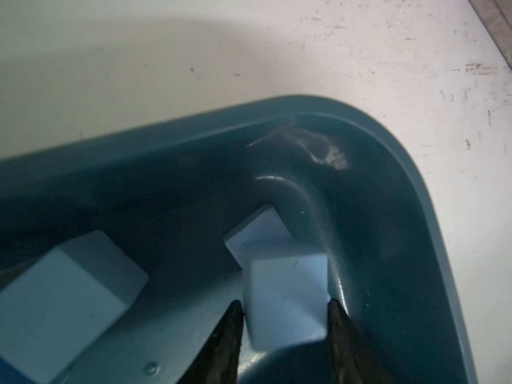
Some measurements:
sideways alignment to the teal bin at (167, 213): 2.3 inches to the left
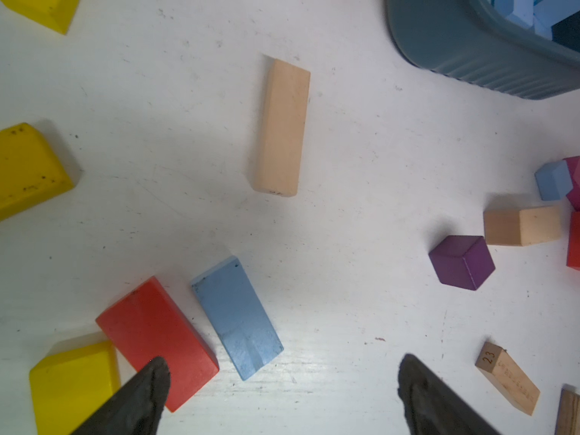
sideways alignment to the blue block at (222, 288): 1.4 inches to the left
